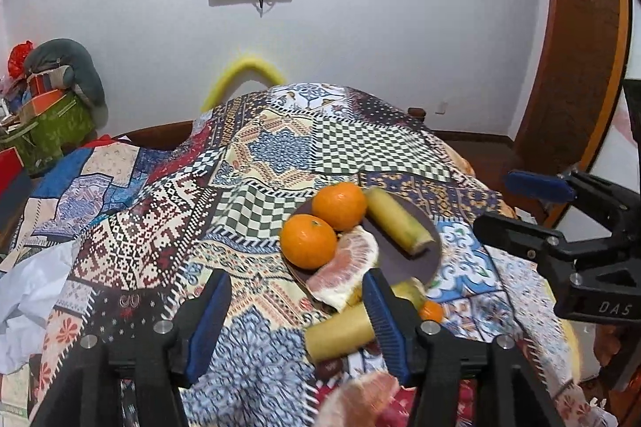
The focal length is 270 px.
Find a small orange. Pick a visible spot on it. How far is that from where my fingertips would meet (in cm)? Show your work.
Where the fingertips would meet: pixel (298, 276), depth ≈ 13.1 cm
Small orange: pixel (308, 240), depth ≈ 27.2 cm
Ahead = object depth - fingertip depth = 27.2 - 13.1 = 14.1 cm
Right of the fingertips ≈ 1.1 cm
Down from the fingertips ≈ 0.0 cm
Straight-line distance = √(ahead² + right² + down²) = √(14.1² + 1.1² + 0.0²) = 14.1 cm
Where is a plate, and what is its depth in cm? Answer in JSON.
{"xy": [399, 266], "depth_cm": 29.5}
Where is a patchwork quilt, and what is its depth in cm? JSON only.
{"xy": [151, 220], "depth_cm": 33.3}
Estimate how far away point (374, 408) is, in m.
0.17
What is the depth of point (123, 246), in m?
0.30
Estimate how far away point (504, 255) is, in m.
0.31
